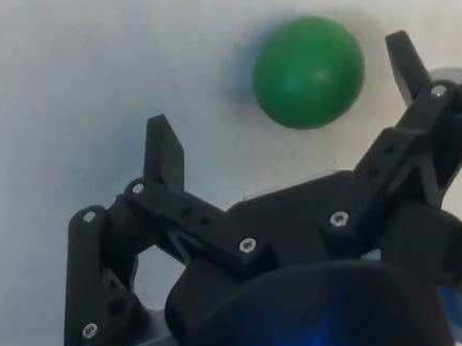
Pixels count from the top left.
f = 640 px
Q1. Distance of the green ball at (307, 74) from the lens?
A: 238 mm
B: 149 mm
A1. A

Q2. Planning a pinch grasp on the green ball at (307, 74): how wide is it?
A: 43 mm
B: 85 mm
C: 22 mm
A2. A

